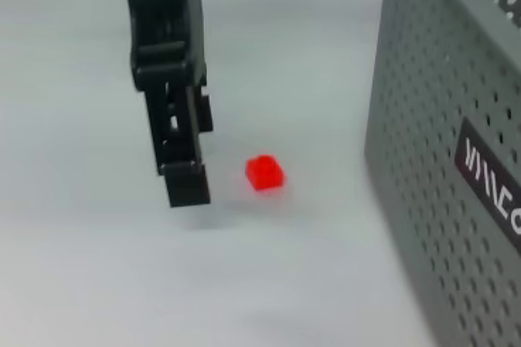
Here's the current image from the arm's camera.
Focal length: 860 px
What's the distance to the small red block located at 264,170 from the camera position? approx. 44.8 centimetres
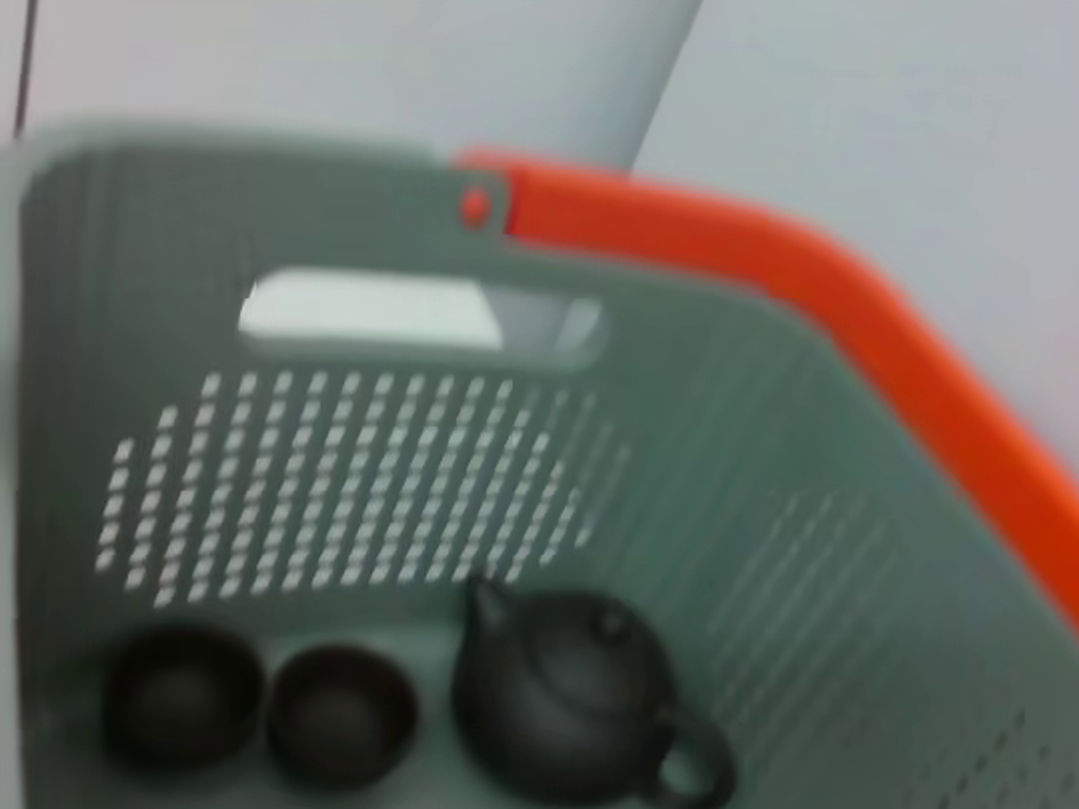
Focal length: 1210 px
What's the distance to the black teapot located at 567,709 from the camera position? approx. 39.8 centimetres
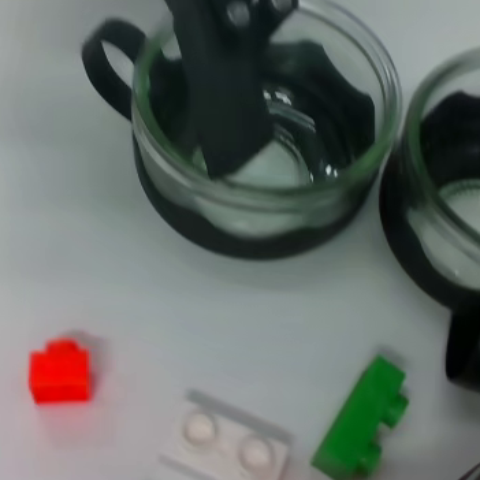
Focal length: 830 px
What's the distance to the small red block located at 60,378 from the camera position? approx. 21.7 centimetres
